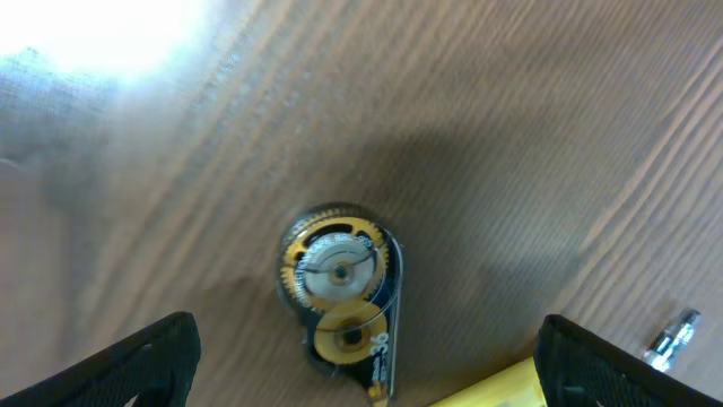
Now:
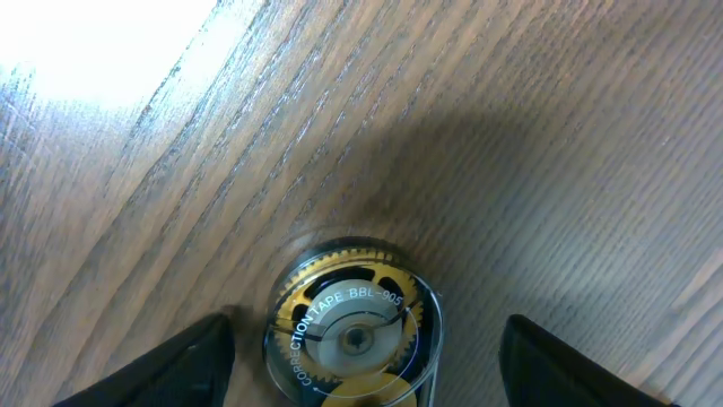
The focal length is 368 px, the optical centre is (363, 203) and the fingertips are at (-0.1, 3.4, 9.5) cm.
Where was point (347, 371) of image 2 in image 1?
[335, 298]
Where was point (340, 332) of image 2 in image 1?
[330, 268]
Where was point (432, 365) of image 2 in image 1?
[396, 296]
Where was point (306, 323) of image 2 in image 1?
[305, 260]
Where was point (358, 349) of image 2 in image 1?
[342, 281]
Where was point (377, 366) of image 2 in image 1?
[356, 295]
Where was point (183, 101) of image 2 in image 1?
[215, 106]
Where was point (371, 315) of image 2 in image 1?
[351, 254]
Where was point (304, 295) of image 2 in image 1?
[302, 245]
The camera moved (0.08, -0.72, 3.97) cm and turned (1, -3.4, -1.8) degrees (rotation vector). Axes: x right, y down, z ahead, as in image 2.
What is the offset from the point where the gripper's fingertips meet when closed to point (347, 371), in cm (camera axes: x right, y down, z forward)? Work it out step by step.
Same point in image 1: (335, 298)
Lens distortion: small
With the camera's turn undone = (335, 298) rotated by (-1, 3.4, 1.8) degrees = (354, 304)
Disparity in y = 304 - 371 = -67 px
Pixels from centre = 304 - 203 = 101 px
Depth = (focal length × move down - pixels from centre × move ahead) / disparity = (368 × (-0.72) - 101 × 3.97) / (-67) = (-264.96 - 400.97) / (-67) = -665.93 / (-67) = 9.9 cm
Right of the camera = (x - centre x) × depth / focal length = (347 - 363) × 9.9 / 368 = -0.4 cm
Down from the camera = (y - centre y) × depth / focal length = (371 - 203) × 9.9 / 368 = 4.5 cm
Offset = (right, down, depth) - fingertips = (-0.4, 4.5, 9.9) - (-0.1, 3.4, 9.5) = (-0.3, 1.1, 0.4) cm
If I closed now, would that point be between the fingertips? maybe
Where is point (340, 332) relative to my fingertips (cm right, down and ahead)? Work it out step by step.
Same point in image 1: (330, 268)
Lens distortion: small
With the camera's turn undone = (330, 268) rotated by (-1, 3.4, 1.8) degrees = (350, 274)
Disparity in y = 274 - 332 = -58 px
Pixels from centre = 274 - 203 = 71 px
Depth = (focal length × move down - pixels from centre × move ahead) / disparity = (368 × (-0.72) - 71 × 3.97) / (-58) = (-264.96 - 281.87) / (-58) = -546.83 / (-58) = 9.4 cm
Right of the camera = (x - centre x) × depth / focal length = (340 - 363) × 9.4 / 368 = -0.6 cm
Down from the camera = (y - centre y) × depth / focal length = (332 - 203) × 9.4 / 368 = 3.3 cm
Offset = (right, down, depth) - fingertips = (-0.6, 3.3, 9.4) - (-0.1, 3.4, 9.5) = (-0.5, -0.1, -0.1) cm
If I closed now, would that point be between the fingertips? yes
